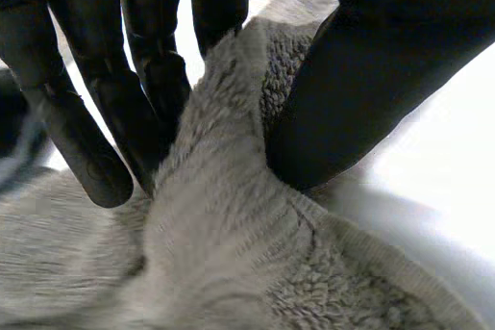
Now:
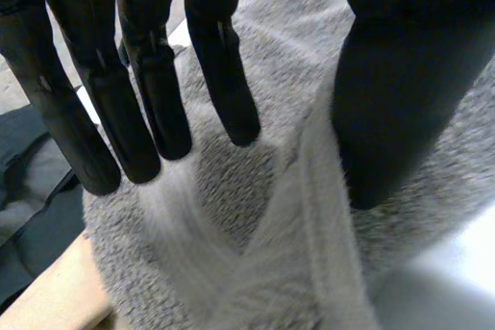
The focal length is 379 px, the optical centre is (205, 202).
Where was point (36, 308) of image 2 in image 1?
out of view
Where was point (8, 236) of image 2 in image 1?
out of view
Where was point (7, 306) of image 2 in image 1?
out of view
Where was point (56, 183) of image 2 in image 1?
out of view
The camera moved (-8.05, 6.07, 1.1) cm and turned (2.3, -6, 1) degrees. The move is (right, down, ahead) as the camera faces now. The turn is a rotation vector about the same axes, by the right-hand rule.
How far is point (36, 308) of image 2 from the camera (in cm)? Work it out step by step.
Match in image 1: out of view, so can't triangulate
Depth by eye ≈ 19.0 cm
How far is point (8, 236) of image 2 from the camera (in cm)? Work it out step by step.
Match in image 1: out of view, so can't triangulate
Depth by eye ≈ 29.2 cm
